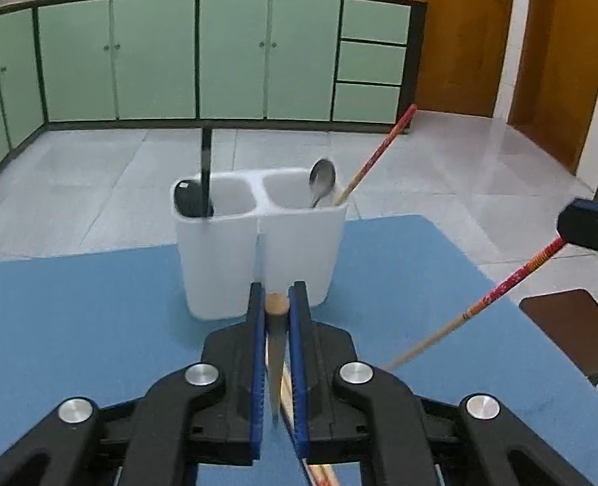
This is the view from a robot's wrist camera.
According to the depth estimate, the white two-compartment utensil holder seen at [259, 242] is 0.34 m from the camera.
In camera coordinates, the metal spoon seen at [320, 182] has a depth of 0.38 m.
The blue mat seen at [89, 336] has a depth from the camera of 0.34 m.
